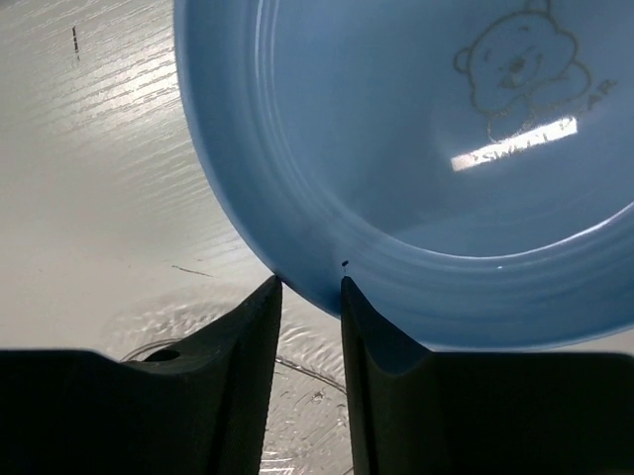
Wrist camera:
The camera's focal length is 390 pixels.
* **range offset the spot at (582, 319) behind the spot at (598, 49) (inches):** 1.5
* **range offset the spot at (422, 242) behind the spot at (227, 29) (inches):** 1.4
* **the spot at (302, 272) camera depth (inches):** 5.7
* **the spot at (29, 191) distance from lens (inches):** 6.2
